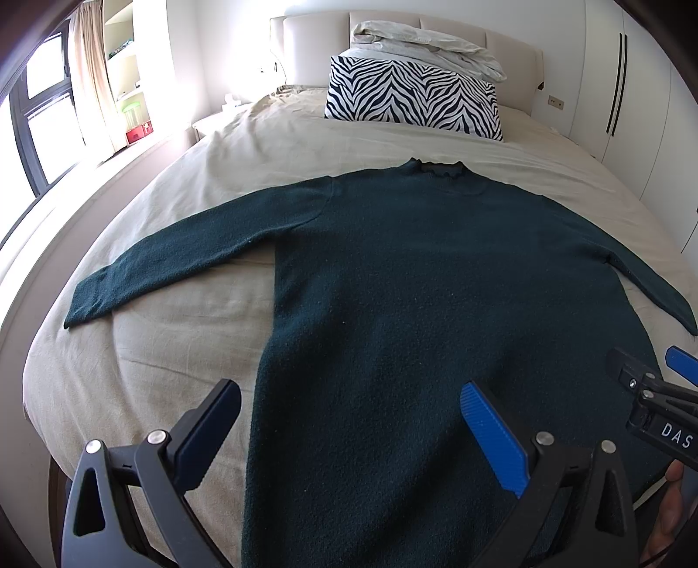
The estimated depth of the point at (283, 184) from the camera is 39 centimetres.
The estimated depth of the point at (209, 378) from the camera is 19 centimetres.
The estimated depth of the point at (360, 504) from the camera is 13 centimetres.
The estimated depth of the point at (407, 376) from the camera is 19 centimetres.
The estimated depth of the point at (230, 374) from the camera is 20 centimetres.
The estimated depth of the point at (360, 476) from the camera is 15 centimetres.
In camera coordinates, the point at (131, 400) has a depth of 17 centimetres.
